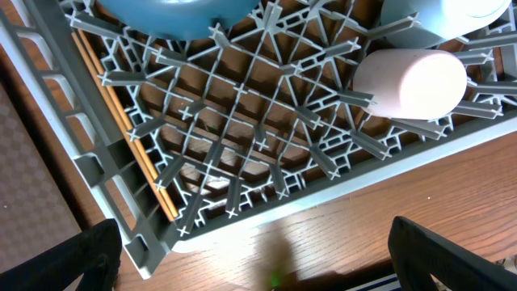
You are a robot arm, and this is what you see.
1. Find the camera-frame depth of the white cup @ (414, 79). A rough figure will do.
about 22 cm
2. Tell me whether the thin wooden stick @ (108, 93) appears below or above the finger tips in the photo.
above
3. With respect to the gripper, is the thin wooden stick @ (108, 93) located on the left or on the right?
left
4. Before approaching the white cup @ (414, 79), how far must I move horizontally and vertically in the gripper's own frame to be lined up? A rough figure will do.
13 cm to the right, 3 cm up
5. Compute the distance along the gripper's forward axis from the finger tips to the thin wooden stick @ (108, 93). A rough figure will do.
about 22 cm
